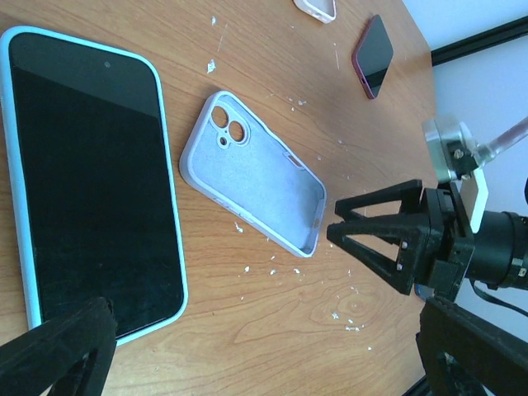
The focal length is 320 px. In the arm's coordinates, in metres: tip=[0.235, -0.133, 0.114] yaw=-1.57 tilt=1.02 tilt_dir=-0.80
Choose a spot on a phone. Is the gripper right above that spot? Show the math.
Phone: at (87, 139)
Where the gripper would land: (116, 296)
Offset right in the image ≈ -0.022 m
Offset up in the image ≈ 0.074 m
Image right, in the arm's axes = (cos(yaw), sin(yaw)) = (cos(-1.57), sin(-1.57)) = (0.001, -1.000)
Image up, in the arm's axes = (-sin(yaw), cos(yaw)) = (1.000, 0.001)
Move = offset right · image right + offset up · image up = -0.022 · (0.001, -1.000) + 0.074 · (1.000, 0.001) = (0.074, 0.022) m
Goal = tip + move = (0.235, -0.133) + (0.074, 0.022) = (0.309, -0.111) m
Distance to move = √(0.074² + 0.022²) = 0.077 m
Lined up (within 0.02 m)? 0.077 ≥ 0.02, so no
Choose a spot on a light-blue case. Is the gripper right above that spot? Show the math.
Light-blue case: at (25, 239)
Where the gripper would land: (116, 296)
Offset right in the image ≈ -0.041 m
Offset up in the image ≈ 0.025 m
Image right, in the arm's axes = (cos(yaw), sin(yaw)) = (cos(-1.57), sin(-1.57)) = (0.001, -1.000)
Image up, in the arm's axes = (-sin(yaw), cos(yaw)) = (1.000, 0.001)
Move = offset right · image right + offset up · image up = -0.041 · (0.001, -1.000) + 0.025 · (1.000, 0.001) = (0.025, 0.041) m
Goal = tip + move = (0.235, -0.133) + (0.025, 0.041) = (0.260, -0.092) m
Distance to move = √(0.025² + 0.041²) = 0.048 m
Lined up (within 0.02 m)? 0.048 ≥ 0.02, so no
